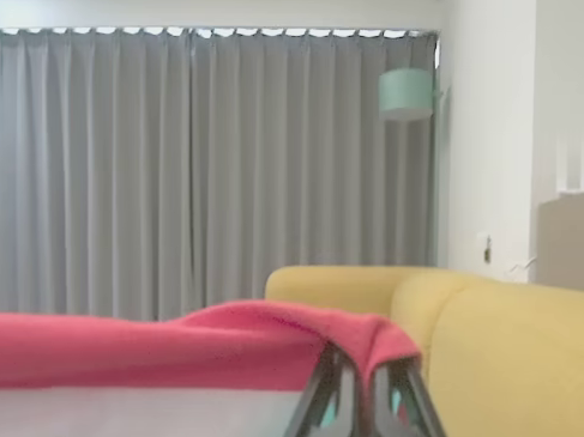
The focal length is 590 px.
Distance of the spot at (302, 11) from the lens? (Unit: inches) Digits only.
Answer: 148.8
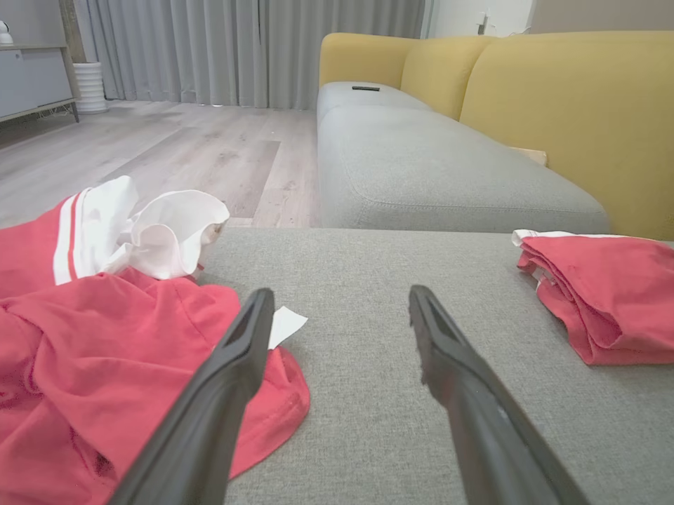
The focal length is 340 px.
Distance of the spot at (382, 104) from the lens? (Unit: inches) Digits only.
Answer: 58.4
